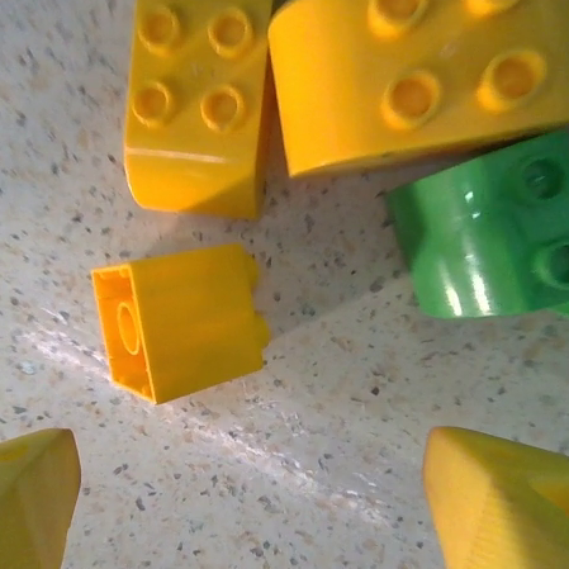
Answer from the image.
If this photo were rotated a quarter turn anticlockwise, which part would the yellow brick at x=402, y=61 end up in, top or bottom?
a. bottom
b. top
b
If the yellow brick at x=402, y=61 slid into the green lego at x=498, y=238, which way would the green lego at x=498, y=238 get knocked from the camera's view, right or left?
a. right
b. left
a
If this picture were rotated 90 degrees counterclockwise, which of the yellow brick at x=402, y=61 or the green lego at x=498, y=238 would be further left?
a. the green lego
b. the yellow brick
b
